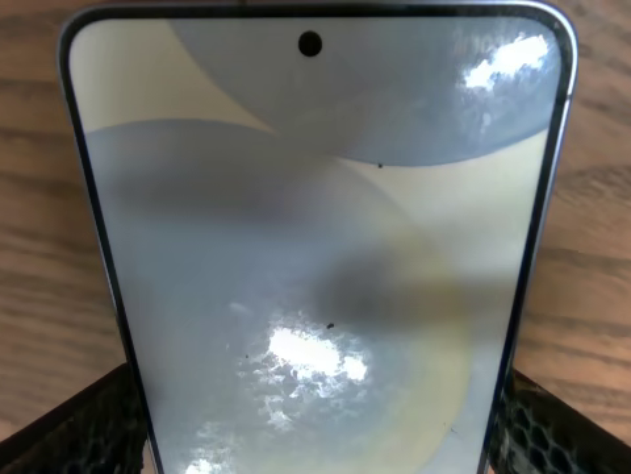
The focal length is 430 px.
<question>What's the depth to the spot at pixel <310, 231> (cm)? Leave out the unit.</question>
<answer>6.8</answer>
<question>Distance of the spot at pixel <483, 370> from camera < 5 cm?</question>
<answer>no</answer>
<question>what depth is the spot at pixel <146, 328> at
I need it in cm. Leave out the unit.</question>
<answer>7.8</answer>
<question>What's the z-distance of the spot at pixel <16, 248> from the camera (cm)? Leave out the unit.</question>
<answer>9.1</answer>
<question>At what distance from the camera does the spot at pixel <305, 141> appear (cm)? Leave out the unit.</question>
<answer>6.2</answer>
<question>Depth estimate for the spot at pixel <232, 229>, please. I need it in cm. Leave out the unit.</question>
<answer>6.8</answer>
